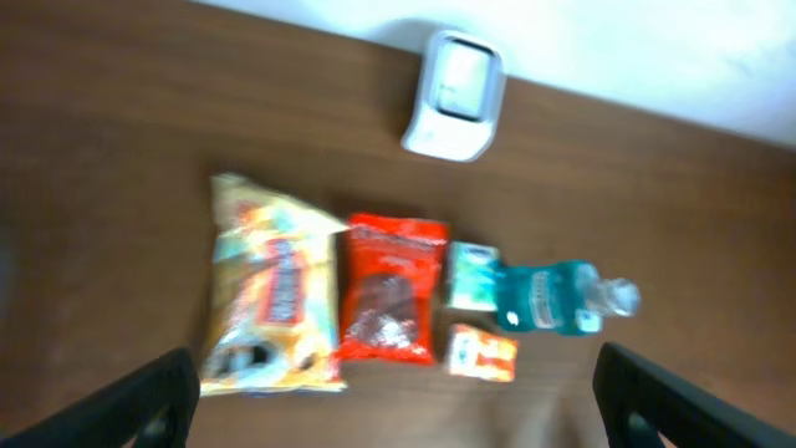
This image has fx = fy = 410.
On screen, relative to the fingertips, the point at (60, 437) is lower.
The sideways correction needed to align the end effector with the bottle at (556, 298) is 6.1 in right.
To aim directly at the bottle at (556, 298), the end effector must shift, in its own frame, down.
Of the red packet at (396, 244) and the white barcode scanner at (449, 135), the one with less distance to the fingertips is the red packet.
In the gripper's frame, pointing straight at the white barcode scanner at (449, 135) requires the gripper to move down.
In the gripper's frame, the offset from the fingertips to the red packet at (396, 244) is 0.1 in left, 5.3 in down and 12.0 in forward.
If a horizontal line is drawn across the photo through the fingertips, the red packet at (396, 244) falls above it.
